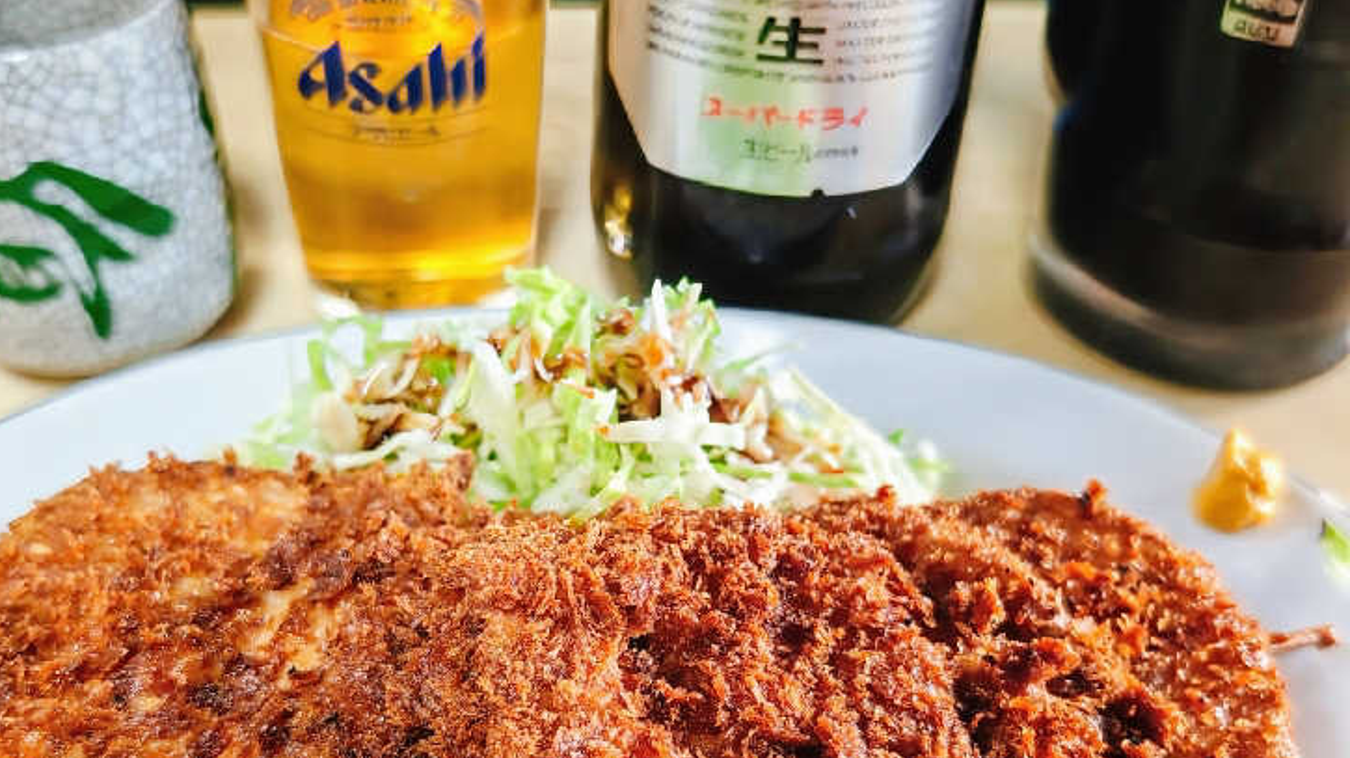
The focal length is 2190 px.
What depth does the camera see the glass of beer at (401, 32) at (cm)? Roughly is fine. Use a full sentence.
By my estimate, the glass of beer at (401, 32) is 41 centimetres from the camera.
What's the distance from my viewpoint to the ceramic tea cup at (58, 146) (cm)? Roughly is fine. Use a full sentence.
The ceramic tea cup at (58, 146) appears at a camera distance of 39 centimetres.
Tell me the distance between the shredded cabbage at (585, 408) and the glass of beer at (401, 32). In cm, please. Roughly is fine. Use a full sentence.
A string stretched from the shredded cabbage at (585, 408) to the glass of beer at (401, 32) would measure 8 centimetres.
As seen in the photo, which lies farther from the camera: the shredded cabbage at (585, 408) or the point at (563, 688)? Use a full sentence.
Comparing the point at (563, 688) and the shredded cabbage at (585, 408), the more distant object is the shredded cabbage at (585, 408).
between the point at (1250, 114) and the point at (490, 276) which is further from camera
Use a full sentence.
Between the point at (490, 276) and the point at (1250, 114), the one that lies farther from the camera is the point at (490, 276).
